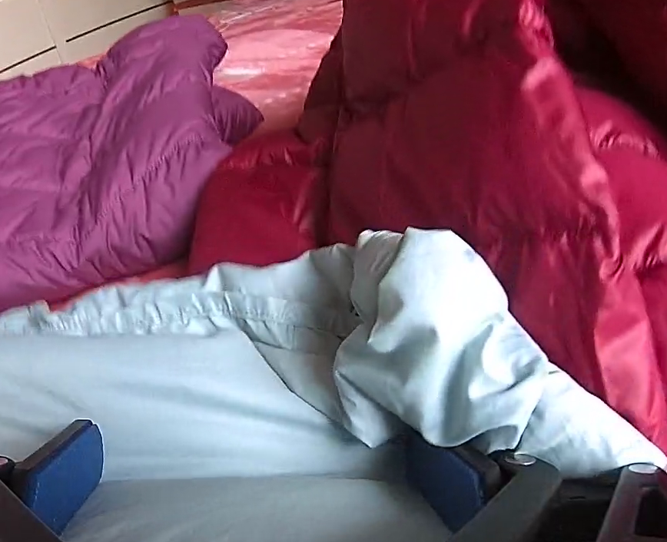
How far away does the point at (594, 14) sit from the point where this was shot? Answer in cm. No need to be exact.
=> about 20cm
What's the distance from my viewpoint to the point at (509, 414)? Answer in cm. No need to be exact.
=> about 10cm
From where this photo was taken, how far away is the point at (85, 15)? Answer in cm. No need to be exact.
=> about 202cm
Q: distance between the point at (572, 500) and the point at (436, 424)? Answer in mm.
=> about 35mm
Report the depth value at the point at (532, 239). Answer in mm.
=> about 142mm
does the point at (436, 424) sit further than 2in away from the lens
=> yep
